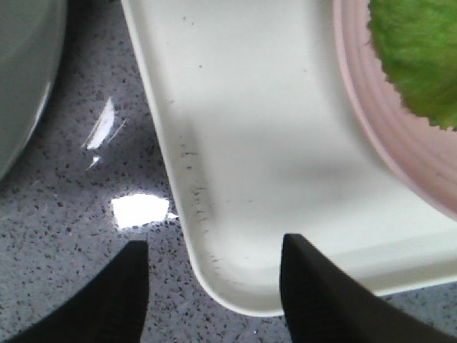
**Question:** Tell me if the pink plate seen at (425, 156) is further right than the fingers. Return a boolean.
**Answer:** true

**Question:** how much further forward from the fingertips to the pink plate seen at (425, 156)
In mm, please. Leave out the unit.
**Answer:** 60

